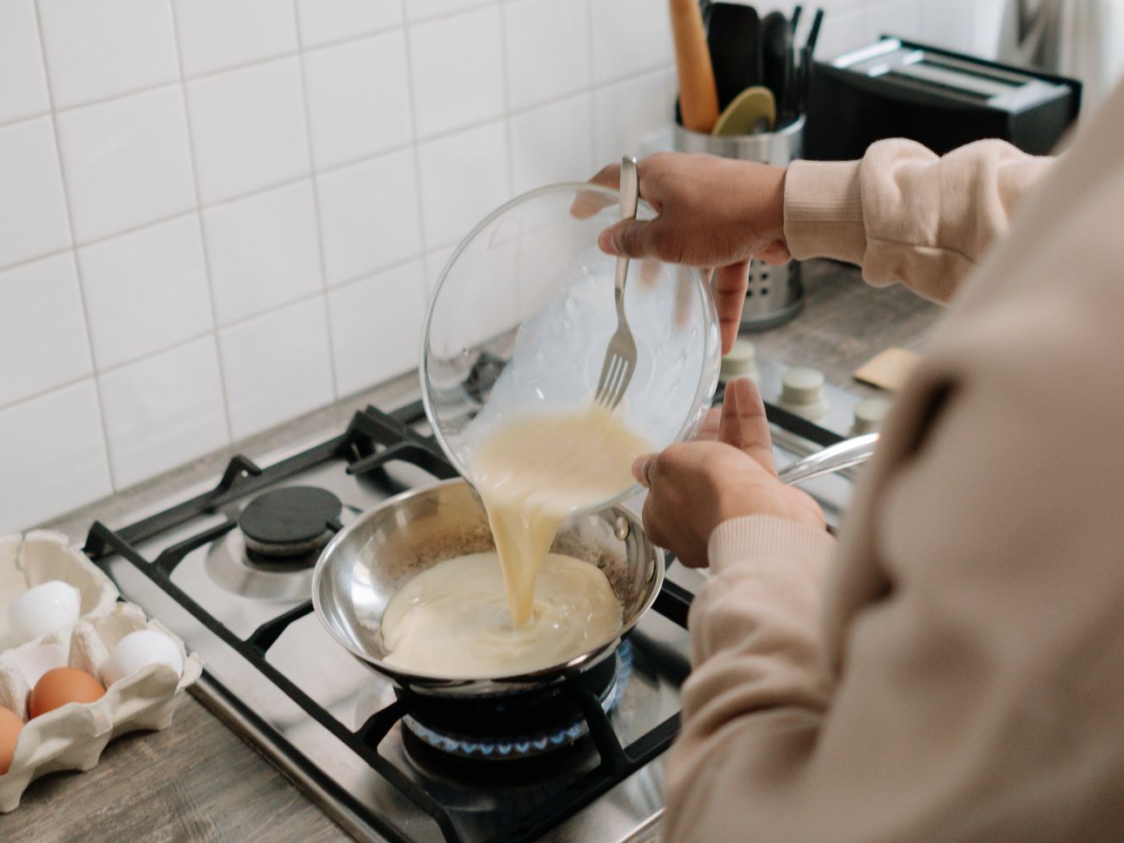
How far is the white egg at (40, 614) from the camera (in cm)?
104.2
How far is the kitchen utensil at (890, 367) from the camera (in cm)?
145.0
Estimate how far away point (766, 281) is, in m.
1.54
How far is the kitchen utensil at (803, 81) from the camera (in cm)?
152.4
